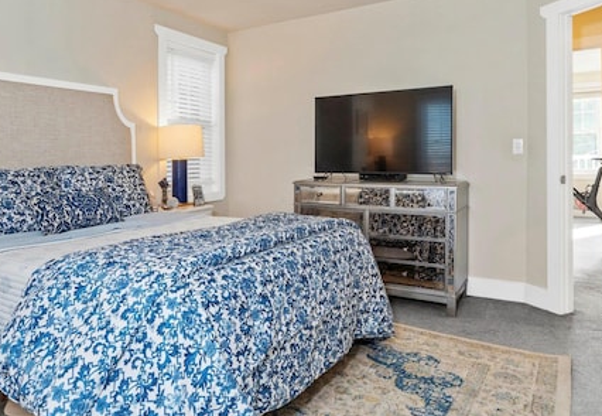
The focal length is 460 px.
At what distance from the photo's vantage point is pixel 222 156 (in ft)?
16.3

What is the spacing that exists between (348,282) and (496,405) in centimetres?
86

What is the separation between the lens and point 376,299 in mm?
2851

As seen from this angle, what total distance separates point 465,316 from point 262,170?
2436 millimetres

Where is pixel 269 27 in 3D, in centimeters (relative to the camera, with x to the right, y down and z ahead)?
(-34, -192, 474)

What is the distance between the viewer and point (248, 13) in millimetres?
4319

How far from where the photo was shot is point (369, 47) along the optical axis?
426cm

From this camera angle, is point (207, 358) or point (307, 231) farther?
point (307, 231)

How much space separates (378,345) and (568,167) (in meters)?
1.95

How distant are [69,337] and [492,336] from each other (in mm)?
2595

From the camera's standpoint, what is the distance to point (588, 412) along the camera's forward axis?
224 cm

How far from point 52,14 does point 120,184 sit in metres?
1.37

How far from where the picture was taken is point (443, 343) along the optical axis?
2.98 m

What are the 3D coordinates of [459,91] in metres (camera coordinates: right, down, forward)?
(1.34, -1.00, 3.93)

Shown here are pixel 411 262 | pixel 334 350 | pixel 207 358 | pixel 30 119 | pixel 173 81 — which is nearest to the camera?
pixel 207 358

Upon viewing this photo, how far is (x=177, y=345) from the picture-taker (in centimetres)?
147

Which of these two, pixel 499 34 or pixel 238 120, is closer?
pixel 499 34

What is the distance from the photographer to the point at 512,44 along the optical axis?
12.1ft

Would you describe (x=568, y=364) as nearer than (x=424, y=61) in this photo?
Yes

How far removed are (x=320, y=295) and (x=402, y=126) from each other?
2.14 meters

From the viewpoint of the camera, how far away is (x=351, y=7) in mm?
4252

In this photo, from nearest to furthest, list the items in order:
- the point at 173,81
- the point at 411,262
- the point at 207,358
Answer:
the point at 207,358 < the point at 411,262 < the point at 173,81

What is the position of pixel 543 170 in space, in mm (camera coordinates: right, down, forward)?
(1807, -293, 3568)
